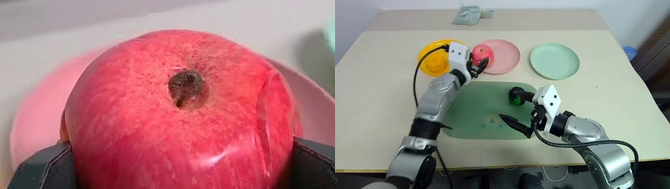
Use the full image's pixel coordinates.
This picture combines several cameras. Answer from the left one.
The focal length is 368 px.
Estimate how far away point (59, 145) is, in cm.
9.5
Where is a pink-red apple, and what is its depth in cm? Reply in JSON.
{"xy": [182, 153], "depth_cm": 8.4}
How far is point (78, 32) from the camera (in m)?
0.36
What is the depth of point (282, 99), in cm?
9.9
